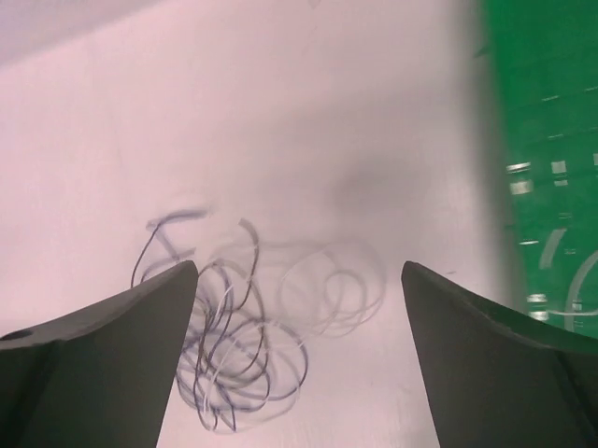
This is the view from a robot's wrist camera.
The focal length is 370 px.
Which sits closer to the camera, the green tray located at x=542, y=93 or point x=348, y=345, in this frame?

The green tray located at x=542, y=93

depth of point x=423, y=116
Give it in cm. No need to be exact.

28 cm

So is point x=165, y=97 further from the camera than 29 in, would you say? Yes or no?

No

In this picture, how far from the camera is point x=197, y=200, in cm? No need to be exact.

34 cm

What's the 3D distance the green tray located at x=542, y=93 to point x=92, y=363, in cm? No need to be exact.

31 cm

